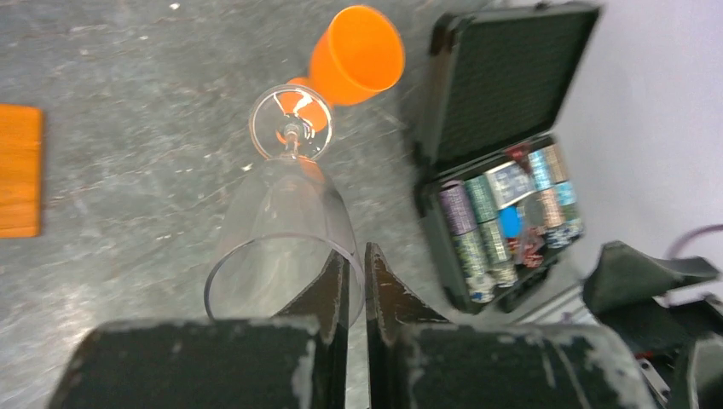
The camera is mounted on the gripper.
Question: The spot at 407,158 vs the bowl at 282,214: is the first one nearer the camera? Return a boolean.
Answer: false

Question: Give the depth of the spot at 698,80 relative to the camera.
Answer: Looks like 567 mm.

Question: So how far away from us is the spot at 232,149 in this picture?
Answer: I'd estimate 441 mm.

